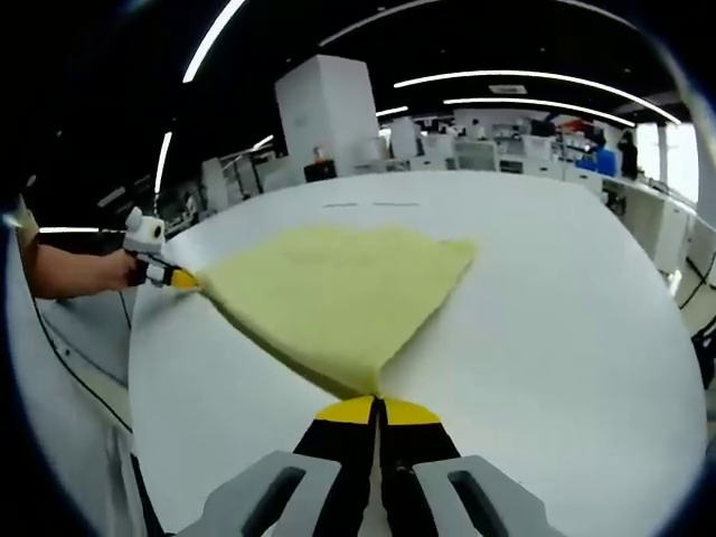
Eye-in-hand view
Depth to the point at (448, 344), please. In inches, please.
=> 5.4 inches
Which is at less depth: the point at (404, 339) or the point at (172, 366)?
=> the point at (404, 339)
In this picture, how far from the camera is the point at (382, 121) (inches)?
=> 187.0 inches
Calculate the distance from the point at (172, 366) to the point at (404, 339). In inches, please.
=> 8.6 inches
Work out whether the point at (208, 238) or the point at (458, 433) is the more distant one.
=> the point at (208, 238)
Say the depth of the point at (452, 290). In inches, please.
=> 7.1 inches
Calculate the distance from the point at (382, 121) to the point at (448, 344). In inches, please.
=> 240.6 inches
